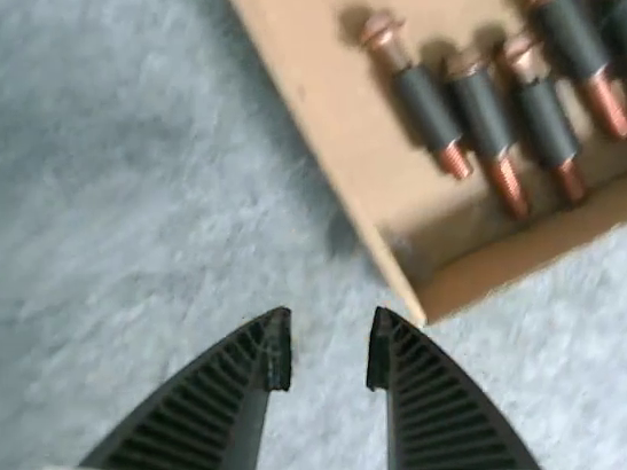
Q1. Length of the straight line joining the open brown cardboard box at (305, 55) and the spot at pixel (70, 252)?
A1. 5.1 inches

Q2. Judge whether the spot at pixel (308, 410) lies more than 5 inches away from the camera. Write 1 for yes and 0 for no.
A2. 1

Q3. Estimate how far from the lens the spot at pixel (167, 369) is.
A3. 9.1 inches

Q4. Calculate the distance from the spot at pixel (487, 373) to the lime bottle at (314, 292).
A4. I'd need a view that shows the lime bottle, and this one doesn't.

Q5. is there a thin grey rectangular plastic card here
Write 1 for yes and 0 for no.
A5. 0

